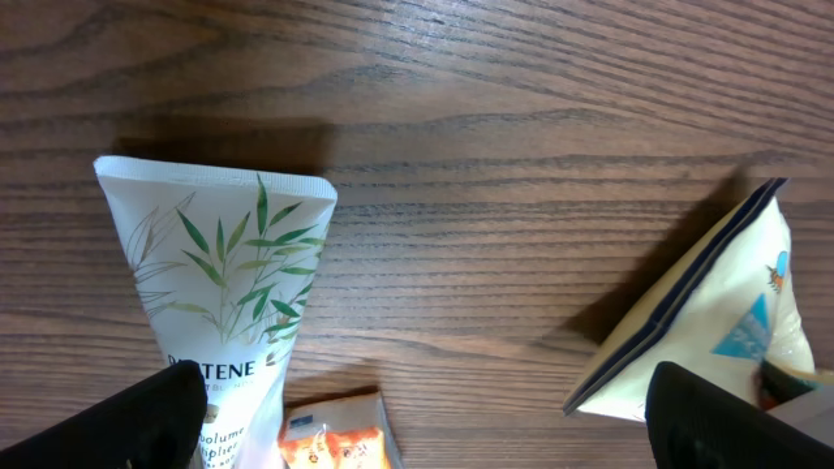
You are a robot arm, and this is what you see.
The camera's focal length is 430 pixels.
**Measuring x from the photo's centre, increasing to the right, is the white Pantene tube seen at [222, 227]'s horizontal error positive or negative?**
Negative

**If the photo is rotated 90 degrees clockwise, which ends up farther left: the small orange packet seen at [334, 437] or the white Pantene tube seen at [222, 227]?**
The small orange packet

